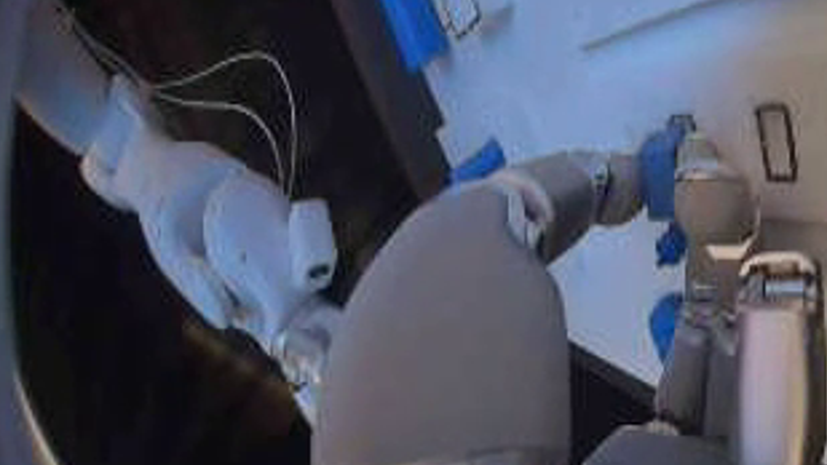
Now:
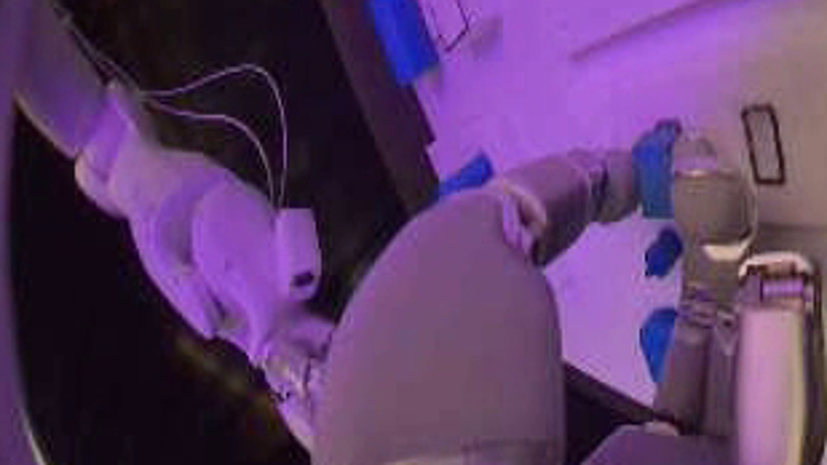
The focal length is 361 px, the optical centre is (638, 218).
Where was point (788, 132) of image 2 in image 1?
[800, 130]
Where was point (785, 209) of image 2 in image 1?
[794, 206]
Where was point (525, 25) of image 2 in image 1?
[539, 15]
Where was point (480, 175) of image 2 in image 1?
[488, 163]
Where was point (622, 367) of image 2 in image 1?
[629, 350]
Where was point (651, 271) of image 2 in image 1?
[661, 259]
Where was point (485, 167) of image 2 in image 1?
[495, 153]
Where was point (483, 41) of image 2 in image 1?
[495, 29]
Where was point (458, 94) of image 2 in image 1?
[469, 81]
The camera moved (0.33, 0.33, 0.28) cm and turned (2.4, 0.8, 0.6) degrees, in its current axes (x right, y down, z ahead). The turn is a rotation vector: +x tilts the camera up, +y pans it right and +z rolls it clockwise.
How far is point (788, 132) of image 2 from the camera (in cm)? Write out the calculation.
In image 1: (800, 130)
Lens distortion: too large to triangulate
Depth by eye ≈ 11.1 cm
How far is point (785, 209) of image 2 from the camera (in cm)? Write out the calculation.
In image 1: (794, 206)
Lens distortion: too large to triangulate
Depth by eye ≈ 12.3 cm
